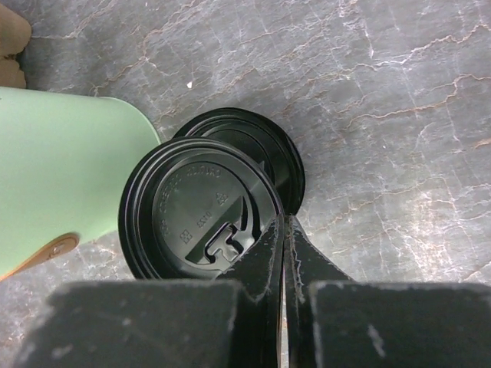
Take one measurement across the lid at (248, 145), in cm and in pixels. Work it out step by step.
Physical size ≈ 7.9 cm
Endpoints: (202, 114), (305, 184)
Size in the image = sqrt((305 - 202)^2 + (184 - 114)^2) = 125 px
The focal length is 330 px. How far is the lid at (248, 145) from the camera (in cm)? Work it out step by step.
Depth = focal length * physical size / size in the image = 330 * 7.9 / 125 = 20.9 cm
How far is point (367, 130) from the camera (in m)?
0.22
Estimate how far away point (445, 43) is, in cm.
19.8
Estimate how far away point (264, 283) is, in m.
0.07
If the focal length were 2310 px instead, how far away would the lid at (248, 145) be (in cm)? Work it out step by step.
Depth = focal length * physical size / size in the image = 2310 * 7.9 / 125 = 146.0 cm
